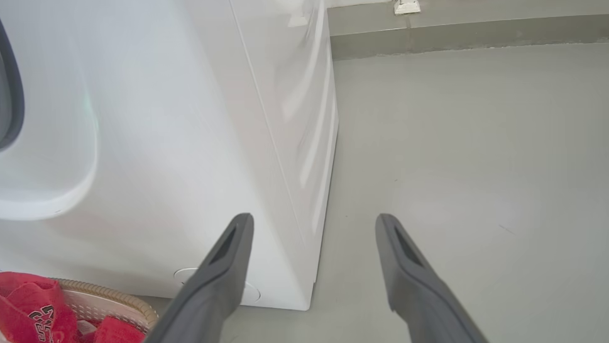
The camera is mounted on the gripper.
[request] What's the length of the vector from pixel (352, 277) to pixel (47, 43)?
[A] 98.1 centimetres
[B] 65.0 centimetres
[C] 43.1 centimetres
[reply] [C]
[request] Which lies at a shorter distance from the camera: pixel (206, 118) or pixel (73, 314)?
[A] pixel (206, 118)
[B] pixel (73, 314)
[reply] [A]
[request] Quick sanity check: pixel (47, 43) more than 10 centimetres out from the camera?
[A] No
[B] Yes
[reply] [B]
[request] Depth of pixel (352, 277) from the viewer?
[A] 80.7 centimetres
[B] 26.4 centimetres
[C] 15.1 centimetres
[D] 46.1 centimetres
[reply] [D]
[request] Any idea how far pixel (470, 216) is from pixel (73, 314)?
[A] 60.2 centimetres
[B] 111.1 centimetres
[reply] [A]
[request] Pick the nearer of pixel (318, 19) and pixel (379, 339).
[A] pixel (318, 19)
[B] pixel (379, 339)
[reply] [B]
